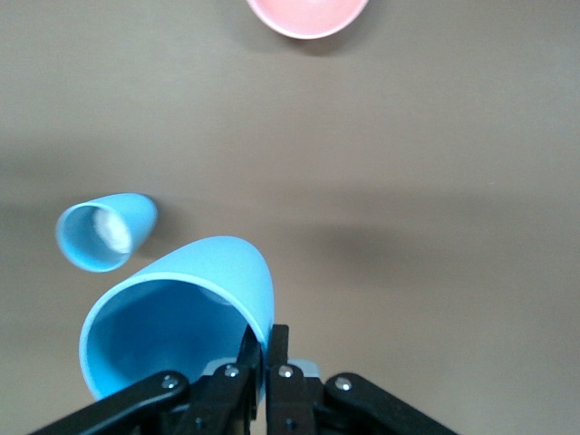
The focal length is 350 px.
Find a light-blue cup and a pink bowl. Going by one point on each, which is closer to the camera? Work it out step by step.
Light-blue cup: pixel (101, 231), depth ~ 43.5 cm
Pink bowl: pixel (299, 18), depth ~ 38.1 cm
Compare the depths: 38.1 < 43.5
Answer: pink bowl
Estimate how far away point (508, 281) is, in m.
0.493
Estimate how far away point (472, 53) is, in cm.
41.0
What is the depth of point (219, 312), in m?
0.242
